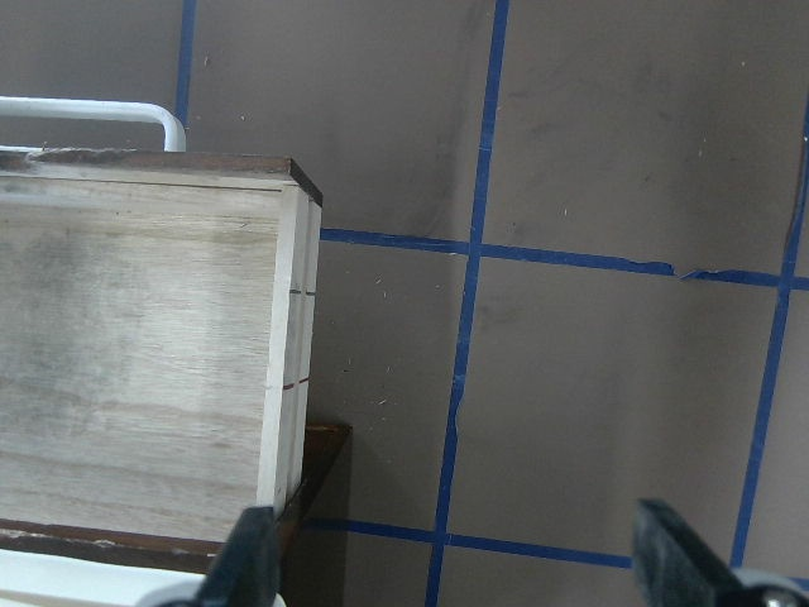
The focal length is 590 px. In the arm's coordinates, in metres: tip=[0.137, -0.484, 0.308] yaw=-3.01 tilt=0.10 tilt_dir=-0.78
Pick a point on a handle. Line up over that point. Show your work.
Handle: at (13, 106)
Spot straight below the gripper: (449, 366)
Gap right in the image: about -0.246 m
Gap up in the image: about 0.173 m
Image right, in the arm's axes = (cos(yaw), sin(yaw)) = (cos(-3.01), sin(-3.01)) = (-0.991, -0.131)
Image up, in the arm's axes = (-sin(yaw), cos(yaw)) = (0.131, -0.991)
Move = gap right * image right + gap up * image up = -0.246 * (-0.991, -0.131) + 0.173 * (0.131, -0.991) = (0.266, -0.139) m
New position = tip + move = (0.137, -0.484) + (0.266, -0.139) = (0.403, -0.623) m
Distance to move = sqrt(0.266^2 + (-0.139)^2) = 0.300 m
Lined up before the move (within 0.02 m)? 0.300 >= 0.02, so no
